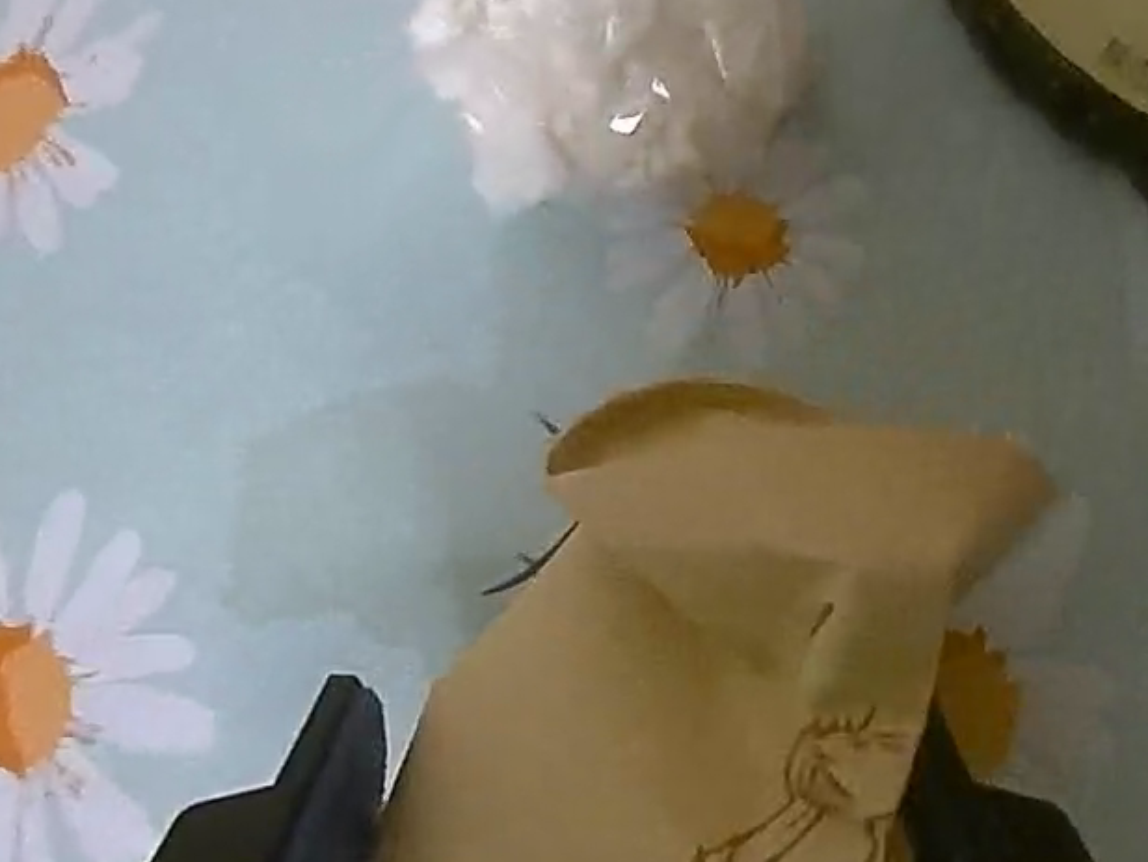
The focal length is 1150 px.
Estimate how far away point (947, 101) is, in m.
0.171
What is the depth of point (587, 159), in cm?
14.4
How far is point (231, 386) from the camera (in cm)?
16.3
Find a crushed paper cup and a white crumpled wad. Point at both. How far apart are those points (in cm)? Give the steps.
Crushed paper cup: pixel (691, 829), depth ≈ 9.7 cm
White crumpled wad: pixel (605, 53), depth ≈ 13.6 cm
Offset across the image ≈ 8.2 cm
Depth offset = 13.6 - 9.7 = 3.9 cm
Distance = √(offset across the image² + depth offset²) = √(8.2² + 3.9²) = 9.1 cm
